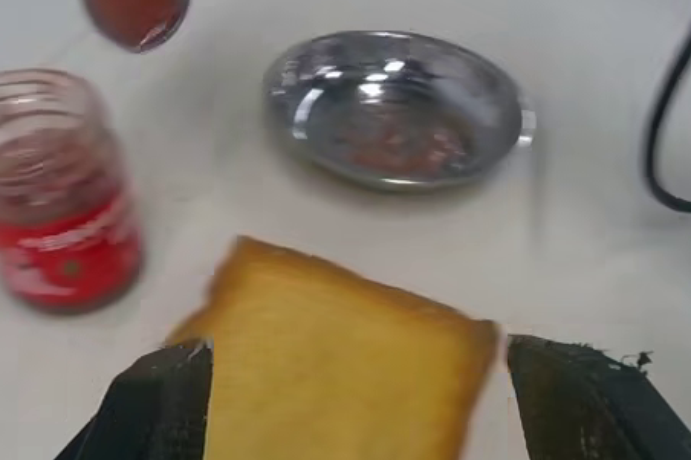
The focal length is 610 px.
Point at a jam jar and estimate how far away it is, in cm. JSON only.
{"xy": [28, 142], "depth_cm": 19.0}
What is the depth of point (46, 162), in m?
0.191
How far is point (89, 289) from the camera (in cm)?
22.9
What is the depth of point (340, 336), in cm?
21.7
